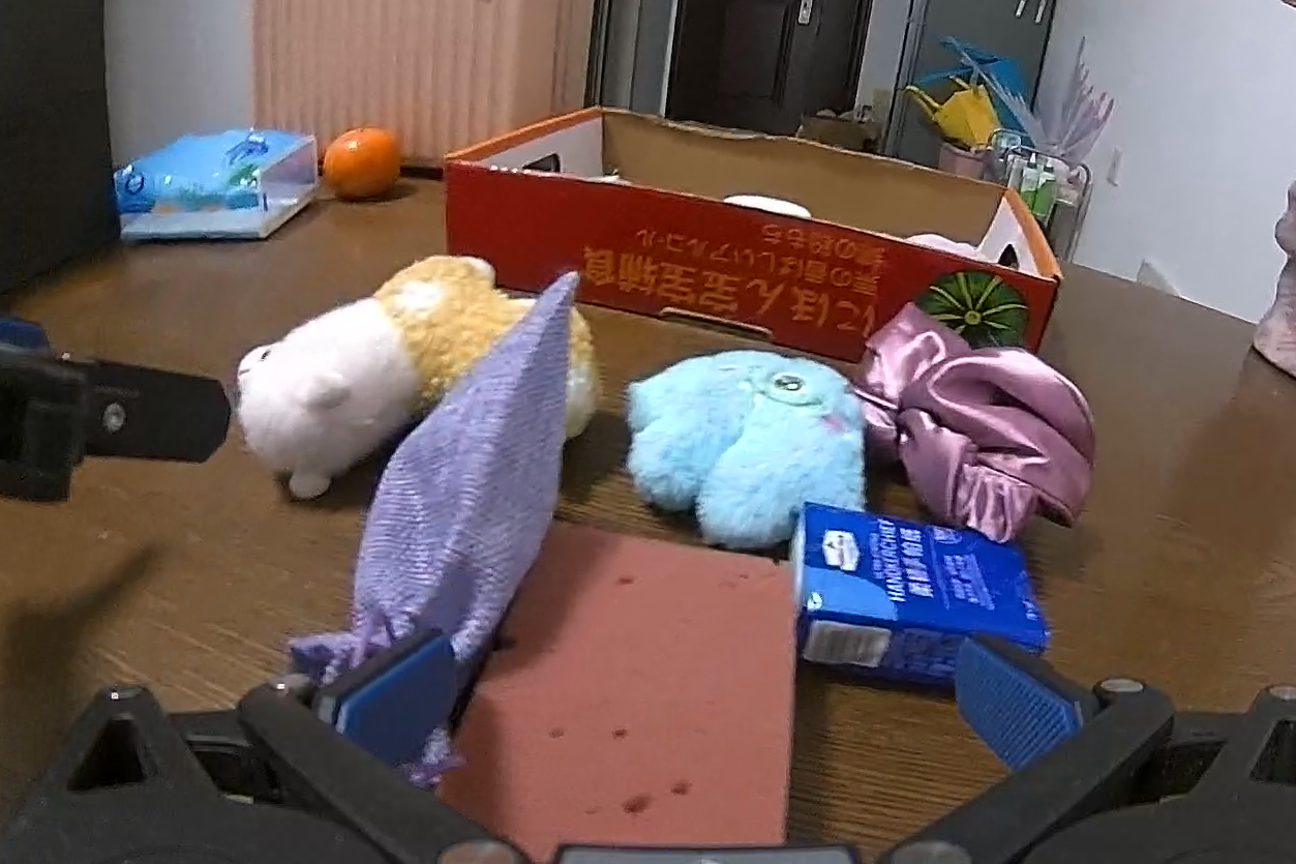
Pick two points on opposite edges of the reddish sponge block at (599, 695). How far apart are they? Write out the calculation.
Physical size ~ 7.1 cm
Edge pixels: (476, 685), (794, 713)
Size in the image = sqrt((794 - 476)**2 + (713 - 685)**2) = 319 px
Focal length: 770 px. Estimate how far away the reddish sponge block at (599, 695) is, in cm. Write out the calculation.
Distance from the camera = focal length * physical size / size in the image = 770 * 7.1 / 319 = 17.1 cm
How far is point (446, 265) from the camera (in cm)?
28.5
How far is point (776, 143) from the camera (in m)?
0.549
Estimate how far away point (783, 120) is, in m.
4.600
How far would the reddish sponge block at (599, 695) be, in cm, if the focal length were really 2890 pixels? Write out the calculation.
Distance from the camera = focal length * physical size / size in the image = 2890 * 7.1 / 319 = 64.3 cm
